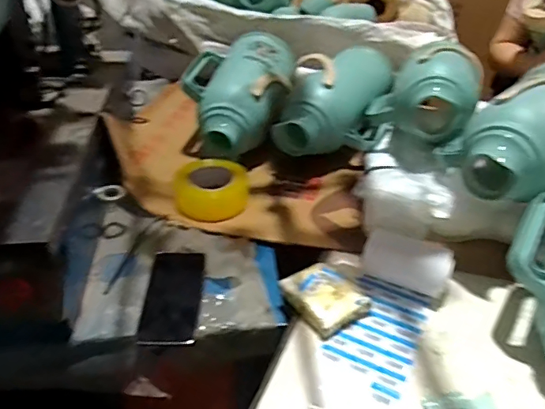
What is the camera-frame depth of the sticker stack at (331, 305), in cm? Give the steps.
Opposite edges: (298, 271), (351, 323)
Real size parallel to the image plane ≈ 10.0 cm
Size in pixels = √((351 − 298)² + (323 − 271)²) = 74 px
Focal length ≈ 490 px
Depth = focal length × real size / size in pixels = 490 × 10.0 / 74 = 66.2 cm
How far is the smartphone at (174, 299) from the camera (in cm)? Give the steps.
Opposite edges: (179, 252), (164, 346)
Real size parallel to the image plane ≈ 13.0 cm
Size in pixels = √((179 − 164)² + (346 − 252)²) = 95 px
Depth = focal length × real size / size in pixels = 490 × 13.0 / 95 = 67.1 cm
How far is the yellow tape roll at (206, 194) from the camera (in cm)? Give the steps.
Opposite edges: (173, 190), (249, 190)
Real size parallel to the image plane ≈ 12.9 cm
Size in pixels = 249 − 173 = 76 px
Depth = focal length × real size / size in pixels = 490 × 12.9 / 76 = 83.2 cm
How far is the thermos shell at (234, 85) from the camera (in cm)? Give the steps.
Opposite edges: (238, 38), (238, 157)
Real size parallel to the image plane ≈ 24.3 cm
Size in pixels = 157 − 38 = 119 px
Depth = focal length × real size / size in pixels = 490 × 24.3 / 119 = 100.1 cm
